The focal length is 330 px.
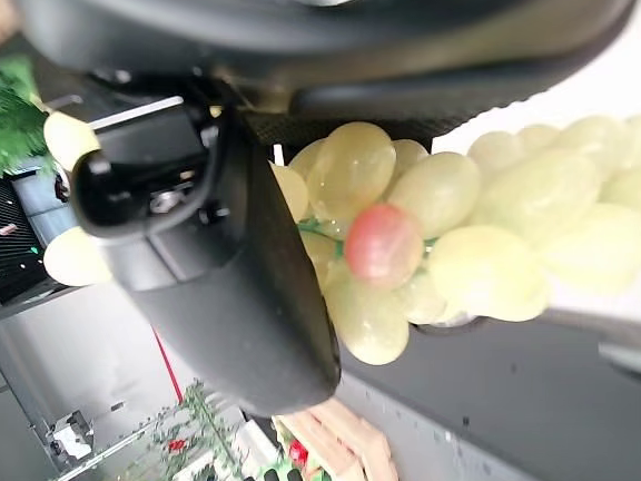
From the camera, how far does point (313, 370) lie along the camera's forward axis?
82mm

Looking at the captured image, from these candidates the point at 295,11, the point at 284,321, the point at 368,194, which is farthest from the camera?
the point at 368,194

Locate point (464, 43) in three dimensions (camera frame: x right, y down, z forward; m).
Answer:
(0.019, -0.026, 0.046)

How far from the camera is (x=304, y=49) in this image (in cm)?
4.4

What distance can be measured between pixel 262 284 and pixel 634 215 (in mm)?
95

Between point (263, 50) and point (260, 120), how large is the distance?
47mm

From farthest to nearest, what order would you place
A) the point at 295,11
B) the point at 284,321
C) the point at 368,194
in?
the point at 368,194 → the point at 284,321 → the point at 295,11

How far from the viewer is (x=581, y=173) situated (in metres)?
0.083

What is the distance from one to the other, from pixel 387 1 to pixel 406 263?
62 mm

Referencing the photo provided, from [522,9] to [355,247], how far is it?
0.058 m

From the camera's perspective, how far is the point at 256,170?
60mm

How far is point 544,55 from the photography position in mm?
51

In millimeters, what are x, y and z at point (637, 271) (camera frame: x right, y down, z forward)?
(81, 8, 87)

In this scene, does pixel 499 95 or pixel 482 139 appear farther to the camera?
pixel 482 139

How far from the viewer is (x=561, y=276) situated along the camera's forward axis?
0.303 ft

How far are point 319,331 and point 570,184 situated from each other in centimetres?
7.0

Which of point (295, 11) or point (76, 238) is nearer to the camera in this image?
point (295, 11)

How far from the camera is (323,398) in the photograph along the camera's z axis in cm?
9.1

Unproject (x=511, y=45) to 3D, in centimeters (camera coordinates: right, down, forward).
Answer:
(2.7, -2.7, 4.8)

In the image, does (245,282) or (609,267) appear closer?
(245,282)

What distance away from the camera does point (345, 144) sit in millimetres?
91

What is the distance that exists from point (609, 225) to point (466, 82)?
63 mm

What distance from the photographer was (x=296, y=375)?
0.256 ft
